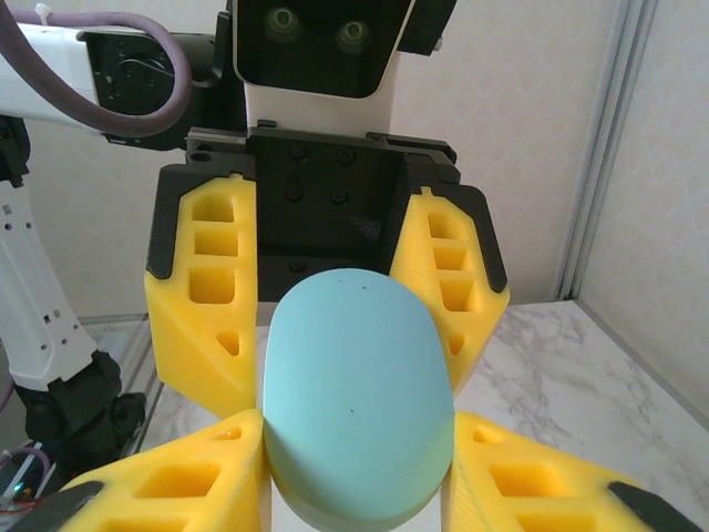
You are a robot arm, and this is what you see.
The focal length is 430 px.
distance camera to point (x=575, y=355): 26 inches
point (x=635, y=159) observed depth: 26 inches
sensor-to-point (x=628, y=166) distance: 27 inches
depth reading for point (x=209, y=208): 5 inches
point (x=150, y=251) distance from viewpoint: 4 inches
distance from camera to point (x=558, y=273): 33 inches
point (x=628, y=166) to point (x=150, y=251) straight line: 30 inches
